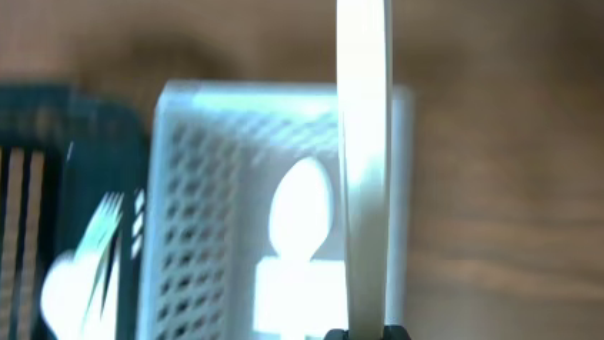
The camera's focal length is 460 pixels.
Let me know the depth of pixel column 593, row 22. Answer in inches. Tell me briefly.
The distance between the lens and pixel column 593, row 22 is 10.7 inches.

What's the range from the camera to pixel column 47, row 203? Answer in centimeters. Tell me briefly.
From the viewpoint of this photo, pixel column 47, row 203 is 34.8 centimeters away.

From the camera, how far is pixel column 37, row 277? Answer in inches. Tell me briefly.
Measured from the camera, pixel column 37, row 277 is 13.7 inches away.

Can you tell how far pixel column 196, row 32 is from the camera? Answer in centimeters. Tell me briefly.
In this image, the depth of pixel column 196, row 32 is roughly 34.6 centimeters.

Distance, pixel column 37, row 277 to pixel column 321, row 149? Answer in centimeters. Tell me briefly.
Going straight from pixel column 37, row 277 to pixel column 321, row 149 covers 22.4 centimeters.

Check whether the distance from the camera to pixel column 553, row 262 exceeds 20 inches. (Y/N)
N

